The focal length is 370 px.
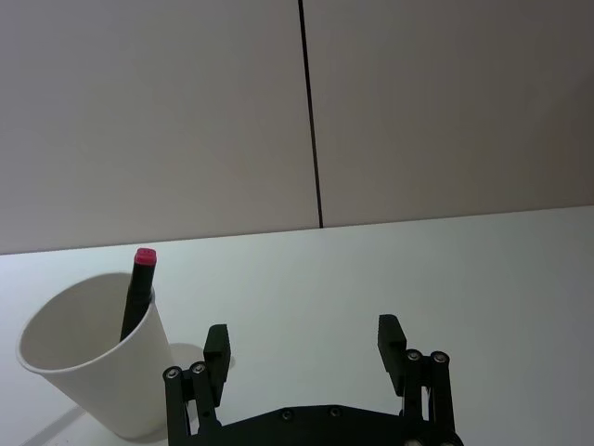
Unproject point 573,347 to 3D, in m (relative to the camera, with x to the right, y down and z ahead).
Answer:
(0.258, 0.115, 0.336)

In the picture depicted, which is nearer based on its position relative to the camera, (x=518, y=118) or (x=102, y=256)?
(x=518, y=118)

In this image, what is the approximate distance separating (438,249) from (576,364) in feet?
0.57

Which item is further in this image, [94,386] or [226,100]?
[226,100]

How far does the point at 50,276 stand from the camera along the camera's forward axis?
50.0 centimetres

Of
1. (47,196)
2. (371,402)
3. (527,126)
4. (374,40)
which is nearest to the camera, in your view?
(371,402)

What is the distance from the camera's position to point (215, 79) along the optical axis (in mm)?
395

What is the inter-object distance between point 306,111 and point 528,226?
0.32 metres

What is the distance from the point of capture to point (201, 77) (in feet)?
1.29

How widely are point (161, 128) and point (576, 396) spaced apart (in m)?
0.49

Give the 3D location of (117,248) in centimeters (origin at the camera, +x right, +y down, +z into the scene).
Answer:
(-26.1, 3.7, 53.3)

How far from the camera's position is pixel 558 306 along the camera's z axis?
1.218 ft

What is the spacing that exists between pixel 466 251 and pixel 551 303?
101mm

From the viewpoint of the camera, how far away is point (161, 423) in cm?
30.5

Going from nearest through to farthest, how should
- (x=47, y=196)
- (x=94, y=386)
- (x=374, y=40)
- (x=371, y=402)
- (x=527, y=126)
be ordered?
(x=94, y=386) → (x=371, y=402) → (x=374, y=40) → (x=527, y=126) → (x=47, y=196)

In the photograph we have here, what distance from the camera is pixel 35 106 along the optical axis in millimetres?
417

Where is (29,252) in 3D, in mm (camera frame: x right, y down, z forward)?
(-406, 44, 553)

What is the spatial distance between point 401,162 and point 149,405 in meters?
0.37

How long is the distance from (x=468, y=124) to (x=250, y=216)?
0.29 meters

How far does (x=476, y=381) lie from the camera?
0.32 meters

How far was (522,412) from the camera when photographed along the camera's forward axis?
299mm

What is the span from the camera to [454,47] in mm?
370

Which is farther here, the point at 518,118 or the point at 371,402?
the point at 518,118
